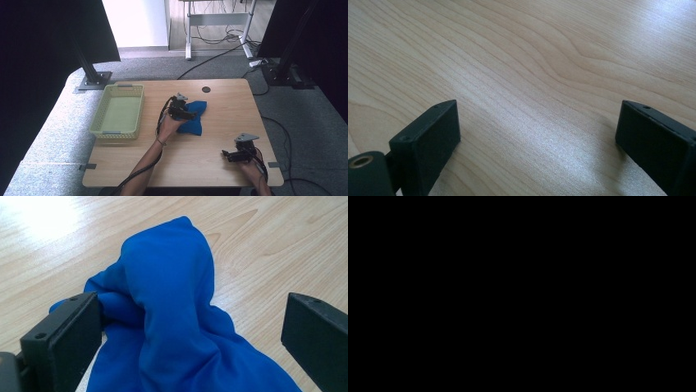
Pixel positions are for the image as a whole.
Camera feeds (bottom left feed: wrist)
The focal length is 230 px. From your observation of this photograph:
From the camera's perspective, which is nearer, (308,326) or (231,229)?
(308,326)

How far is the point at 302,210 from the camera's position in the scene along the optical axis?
0.29 meters

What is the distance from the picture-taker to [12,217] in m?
0.23

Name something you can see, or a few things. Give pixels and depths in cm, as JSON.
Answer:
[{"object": "bunched blue cloth", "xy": [175, 316], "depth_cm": 13.5}]

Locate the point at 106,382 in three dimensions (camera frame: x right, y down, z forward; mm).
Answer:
(-43, 55, 145)

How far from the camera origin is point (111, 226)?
235 mm

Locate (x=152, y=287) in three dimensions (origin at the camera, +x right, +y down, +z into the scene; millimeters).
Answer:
(-13, -4, 138)

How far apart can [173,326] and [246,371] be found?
55 mm

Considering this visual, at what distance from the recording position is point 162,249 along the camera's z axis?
164 mm

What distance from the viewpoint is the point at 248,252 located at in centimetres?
23.6

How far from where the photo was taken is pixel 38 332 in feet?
0.21

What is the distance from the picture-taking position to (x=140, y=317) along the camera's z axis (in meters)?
0.16

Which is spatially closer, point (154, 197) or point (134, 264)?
point (134, 264)

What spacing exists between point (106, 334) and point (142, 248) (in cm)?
6.7

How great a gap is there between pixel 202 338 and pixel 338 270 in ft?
0.62

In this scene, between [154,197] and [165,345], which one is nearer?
[165,345]

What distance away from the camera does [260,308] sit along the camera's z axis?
0.662 feet

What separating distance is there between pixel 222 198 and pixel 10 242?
234mm
